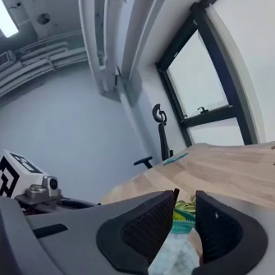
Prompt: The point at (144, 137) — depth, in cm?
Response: It's 210.9 cm away.

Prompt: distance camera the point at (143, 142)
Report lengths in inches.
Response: It's 82.7 in away.

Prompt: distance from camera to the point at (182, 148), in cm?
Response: I'd estimate 151.4 cm.

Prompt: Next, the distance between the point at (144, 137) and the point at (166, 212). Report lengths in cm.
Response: I'd say 202.4 cm.

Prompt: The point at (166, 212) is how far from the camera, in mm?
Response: Estimated at 88 mm.

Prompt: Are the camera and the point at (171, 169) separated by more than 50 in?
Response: no

